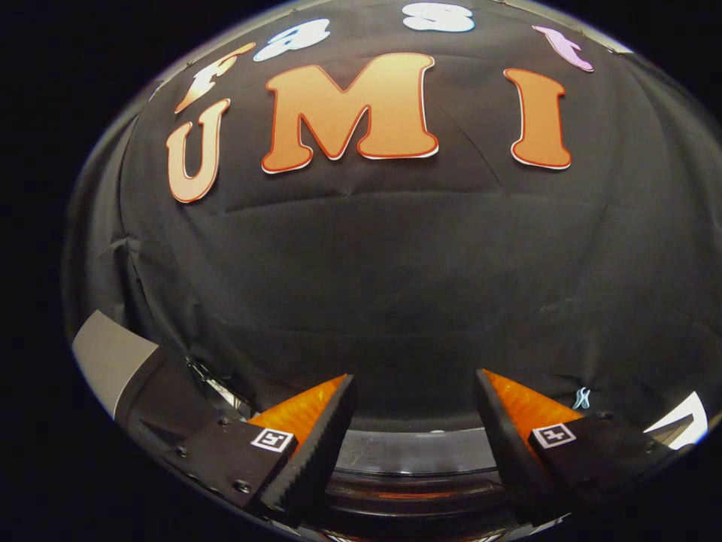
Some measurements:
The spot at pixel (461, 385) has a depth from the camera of 67.1 centimetres.
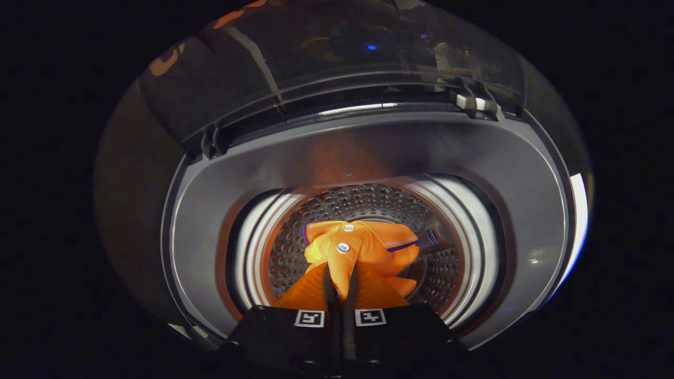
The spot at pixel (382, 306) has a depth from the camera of 7.6 centimetres.
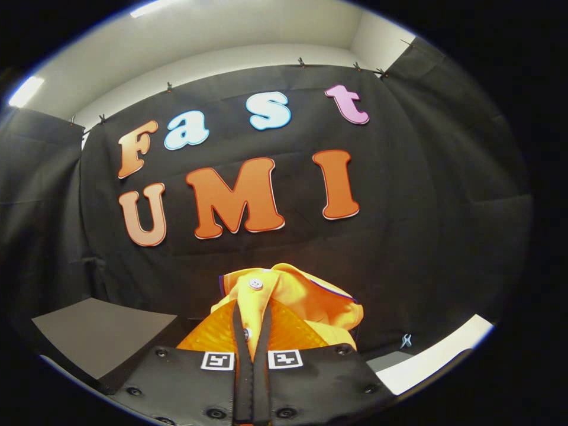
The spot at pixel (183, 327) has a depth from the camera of 34.1 centimetres.
